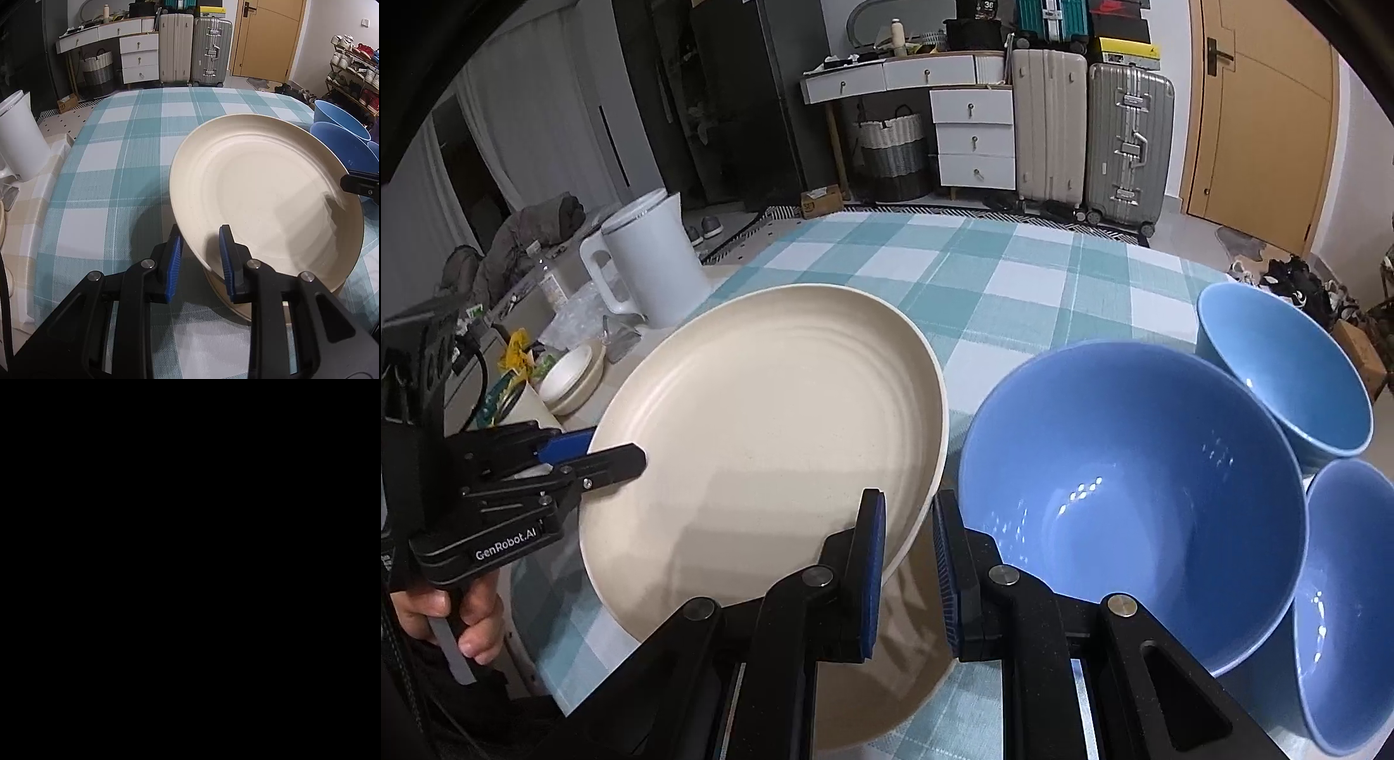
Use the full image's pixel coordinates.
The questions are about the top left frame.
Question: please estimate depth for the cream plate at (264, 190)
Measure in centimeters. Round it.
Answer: 17 cm.

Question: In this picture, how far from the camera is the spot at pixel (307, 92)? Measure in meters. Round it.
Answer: About 2.10 m.

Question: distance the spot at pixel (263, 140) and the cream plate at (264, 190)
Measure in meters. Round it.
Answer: It's about 0.06 m.

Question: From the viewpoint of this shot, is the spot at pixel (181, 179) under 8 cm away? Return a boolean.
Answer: False

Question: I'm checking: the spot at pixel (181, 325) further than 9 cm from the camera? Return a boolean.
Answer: True

